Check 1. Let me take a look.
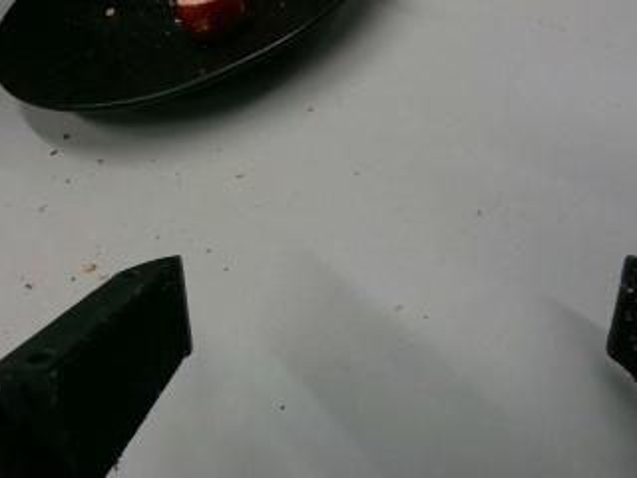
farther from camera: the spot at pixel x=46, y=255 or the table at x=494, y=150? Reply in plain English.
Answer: That would be the spot at pixel x=46, y=255.
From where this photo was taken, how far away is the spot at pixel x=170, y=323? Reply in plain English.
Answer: 3.3 in.
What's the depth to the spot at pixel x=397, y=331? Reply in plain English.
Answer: Depth: 4.5 in.
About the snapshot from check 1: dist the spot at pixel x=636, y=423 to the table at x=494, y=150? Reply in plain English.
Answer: It's about 3.4 in.
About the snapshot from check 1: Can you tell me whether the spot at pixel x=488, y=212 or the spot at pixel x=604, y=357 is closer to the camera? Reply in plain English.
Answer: The spot at pixel x=604, y=357 is nearer the lens.
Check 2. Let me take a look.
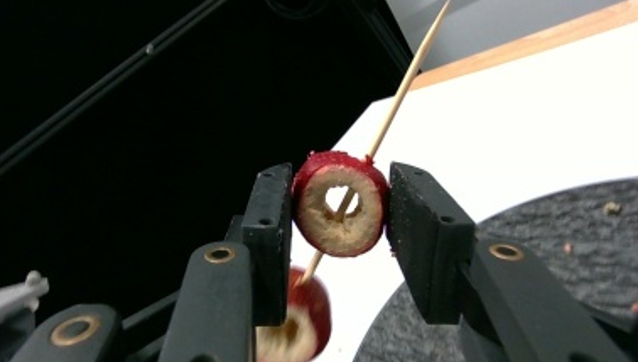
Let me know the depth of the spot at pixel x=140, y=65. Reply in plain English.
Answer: 44.2 in, roughly.
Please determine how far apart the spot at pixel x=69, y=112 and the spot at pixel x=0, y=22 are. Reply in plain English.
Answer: Close to 11.4 in.
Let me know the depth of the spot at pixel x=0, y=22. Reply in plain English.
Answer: I'd estimate 38.4 in.
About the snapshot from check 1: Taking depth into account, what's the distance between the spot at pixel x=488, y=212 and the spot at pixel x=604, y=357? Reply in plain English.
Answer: About 2.0 in apart.
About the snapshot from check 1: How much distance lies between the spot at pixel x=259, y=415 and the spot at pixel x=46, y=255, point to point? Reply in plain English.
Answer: roughly 4.3 in
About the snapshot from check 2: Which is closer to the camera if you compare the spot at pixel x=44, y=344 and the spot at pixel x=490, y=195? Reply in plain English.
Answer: The nearer one is the spot at pixel x=44, y=344.
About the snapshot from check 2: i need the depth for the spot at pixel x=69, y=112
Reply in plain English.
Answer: The depth is 40.9 in.
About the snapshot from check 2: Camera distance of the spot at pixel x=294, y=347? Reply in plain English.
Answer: 4.5 in.
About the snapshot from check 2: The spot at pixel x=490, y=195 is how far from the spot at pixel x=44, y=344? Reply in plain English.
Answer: Estimated: 10.0 in.
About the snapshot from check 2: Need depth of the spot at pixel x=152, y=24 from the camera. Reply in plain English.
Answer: It's 45.5 in away.
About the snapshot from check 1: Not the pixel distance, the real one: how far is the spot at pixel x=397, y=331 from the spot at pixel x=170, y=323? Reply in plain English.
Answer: Around 2.3 in, point to point.
